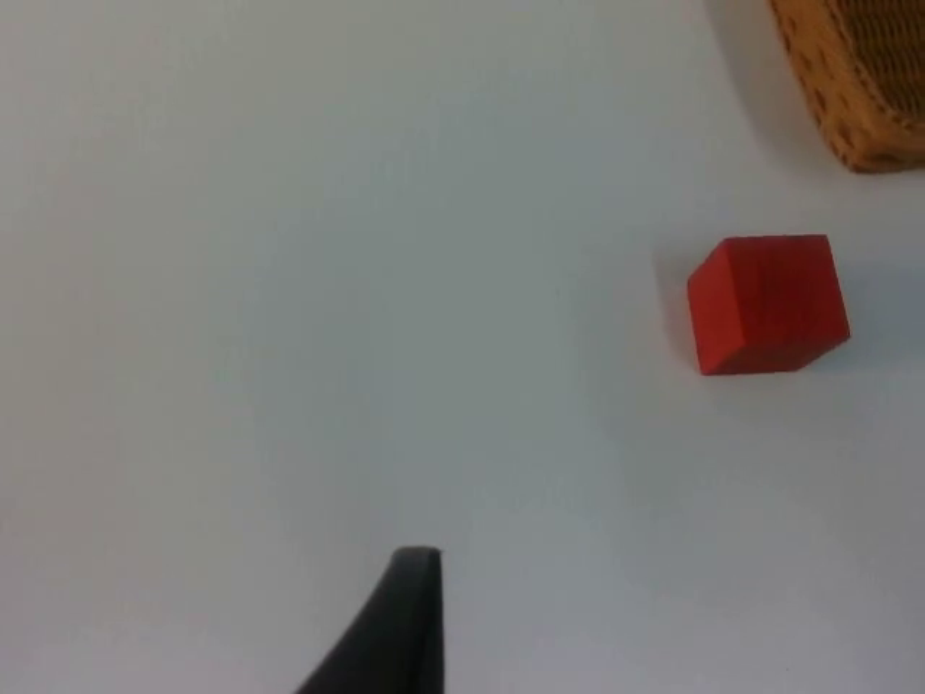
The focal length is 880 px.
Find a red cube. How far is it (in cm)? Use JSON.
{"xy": [766, 300], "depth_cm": 38.1}
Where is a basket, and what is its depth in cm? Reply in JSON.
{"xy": [843, 39], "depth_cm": 41.7}
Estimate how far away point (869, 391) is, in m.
0.428
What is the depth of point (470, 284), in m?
0.422
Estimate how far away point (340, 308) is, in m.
0.410
